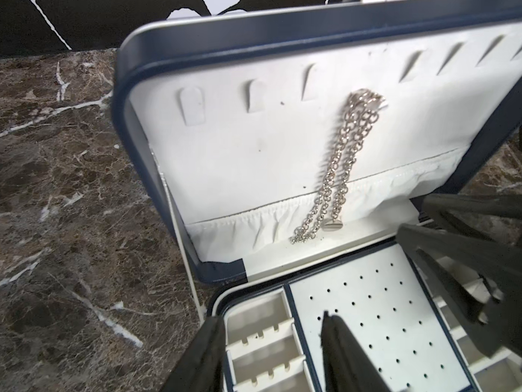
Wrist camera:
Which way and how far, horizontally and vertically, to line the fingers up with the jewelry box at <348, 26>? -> right 2.9 cm, up 9.5 cm
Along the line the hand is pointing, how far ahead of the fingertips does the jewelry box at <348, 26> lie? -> ~4.8 cm
